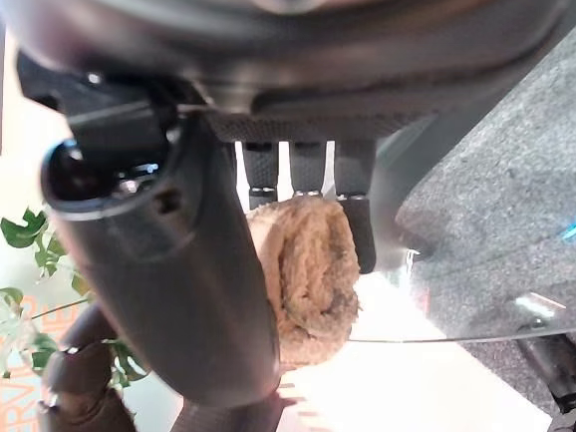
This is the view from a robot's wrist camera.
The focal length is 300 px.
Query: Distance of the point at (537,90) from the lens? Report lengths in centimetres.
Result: 52.7 centimetres
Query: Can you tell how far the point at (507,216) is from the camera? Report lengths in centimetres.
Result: 54.6 centimetres
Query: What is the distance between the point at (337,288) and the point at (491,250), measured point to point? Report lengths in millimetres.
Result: 572 millimetres
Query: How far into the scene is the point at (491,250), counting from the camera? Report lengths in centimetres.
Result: 56.2 centimetres
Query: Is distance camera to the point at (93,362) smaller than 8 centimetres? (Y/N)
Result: N
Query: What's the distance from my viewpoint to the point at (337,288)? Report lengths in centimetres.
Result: 11.1 centimetres
